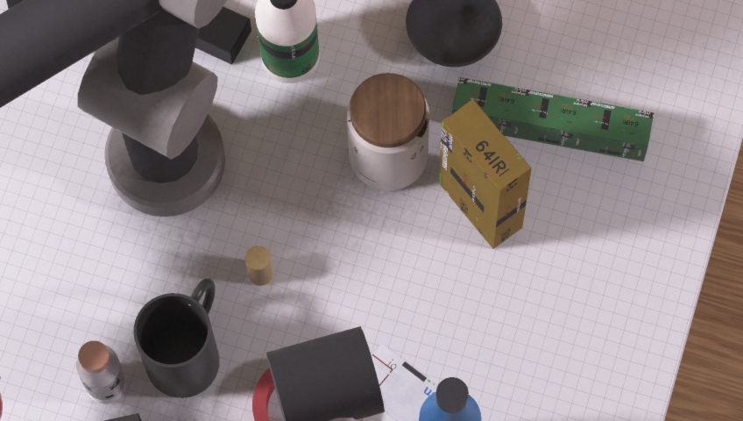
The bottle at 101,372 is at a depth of 7 ft.
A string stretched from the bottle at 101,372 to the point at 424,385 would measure 1 ft.
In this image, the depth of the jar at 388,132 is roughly 7 ft.
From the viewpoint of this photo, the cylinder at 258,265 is 8 ft away.
